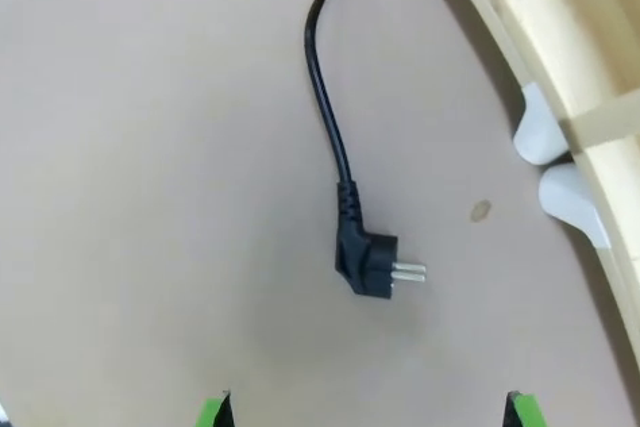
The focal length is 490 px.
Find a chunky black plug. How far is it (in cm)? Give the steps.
Pixel: (365, 261)
Edges: (337, 268), (378, 233)
Size in pixels = sqrt((378 - 337)^2 + (268 - 233)^2) = 54 px
True size: about 3.0 cm
Depth = focal length * true size / size in pixels = 490 * 3.0 / 54 = 27.2 cm
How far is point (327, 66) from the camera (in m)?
0.284
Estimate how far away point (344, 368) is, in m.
0.298
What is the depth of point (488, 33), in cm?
29.3
